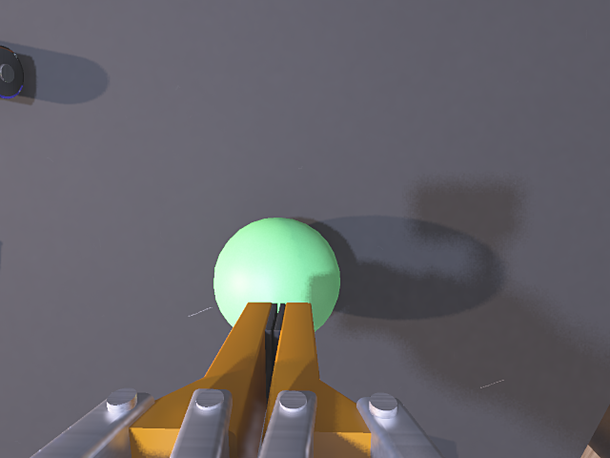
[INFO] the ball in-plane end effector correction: Left by 0.6 cm / up by 0.6 cm
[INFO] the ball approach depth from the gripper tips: 5.0 cm
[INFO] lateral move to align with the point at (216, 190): Left by 4.8 cm
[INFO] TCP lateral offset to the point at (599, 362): Right by 20.5 cm
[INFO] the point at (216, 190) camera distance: 21.2 cm
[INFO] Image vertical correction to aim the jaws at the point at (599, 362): Down
